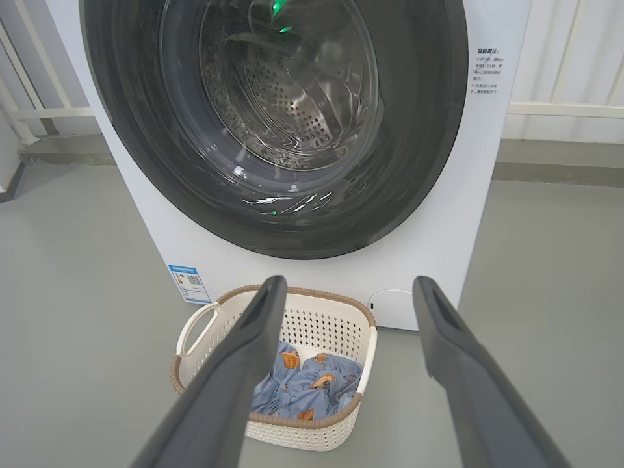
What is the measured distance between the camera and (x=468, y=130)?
1.190 ft

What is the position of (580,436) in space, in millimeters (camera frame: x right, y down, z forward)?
(392, 298, 427)

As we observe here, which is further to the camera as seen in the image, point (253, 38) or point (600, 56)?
point (600, 56)

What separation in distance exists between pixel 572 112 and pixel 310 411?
4.016 feet

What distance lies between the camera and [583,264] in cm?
70.5

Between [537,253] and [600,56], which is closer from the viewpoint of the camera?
[537,253]

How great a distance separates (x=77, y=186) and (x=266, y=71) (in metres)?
1.22

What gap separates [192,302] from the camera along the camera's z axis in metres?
0.73

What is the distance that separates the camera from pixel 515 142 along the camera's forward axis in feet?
3.76

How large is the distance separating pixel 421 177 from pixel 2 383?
2.742 ft

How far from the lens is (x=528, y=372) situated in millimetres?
518

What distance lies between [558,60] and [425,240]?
3.205 feet

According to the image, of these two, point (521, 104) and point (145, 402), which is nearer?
point (145, 402)

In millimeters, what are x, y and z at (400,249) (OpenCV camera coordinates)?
(137, 24, 488)

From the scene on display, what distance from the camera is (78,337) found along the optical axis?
2.305 feet

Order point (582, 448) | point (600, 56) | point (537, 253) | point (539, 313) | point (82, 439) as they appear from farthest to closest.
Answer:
point (600, 56) > point (537, 253) > point (539, 313) > point (82, 439) > point (582, 448)

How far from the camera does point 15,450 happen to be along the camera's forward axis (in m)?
0.52

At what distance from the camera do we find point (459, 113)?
12.51 inches

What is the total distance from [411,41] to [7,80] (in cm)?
184.3

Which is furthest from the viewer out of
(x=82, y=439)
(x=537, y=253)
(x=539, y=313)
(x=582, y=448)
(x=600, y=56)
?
(x=600, y=56)

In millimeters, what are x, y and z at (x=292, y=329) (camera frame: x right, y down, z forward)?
(-34, 175, 597)

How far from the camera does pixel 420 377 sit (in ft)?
1.75

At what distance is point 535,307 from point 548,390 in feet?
0.62
